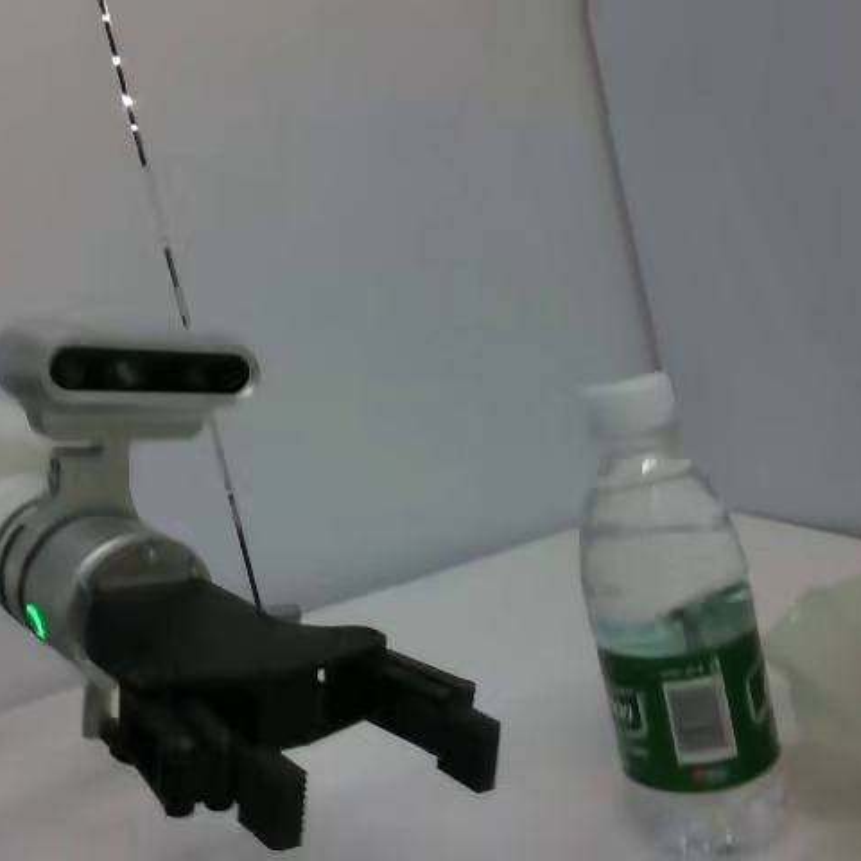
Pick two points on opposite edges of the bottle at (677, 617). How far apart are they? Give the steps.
True size ≈ 5.7 cm
Edges: (594, 633), (752, 603)
Apparent size = √((752 − 594)² + (633 − 603)²) = 161 px
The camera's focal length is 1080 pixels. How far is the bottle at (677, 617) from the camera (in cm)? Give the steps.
Depth = focal length × true size / apparent size = 1080 × 5.7 / 161 = 38.2 cm
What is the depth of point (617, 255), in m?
0.869
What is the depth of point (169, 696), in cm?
31.5
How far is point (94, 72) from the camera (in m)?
0.766
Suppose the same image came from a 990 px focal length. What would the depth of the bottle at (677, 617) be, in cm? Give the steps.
Depth = focal length × true size / apparent size = 990 × 5.7 / 161 = 35.0 cm
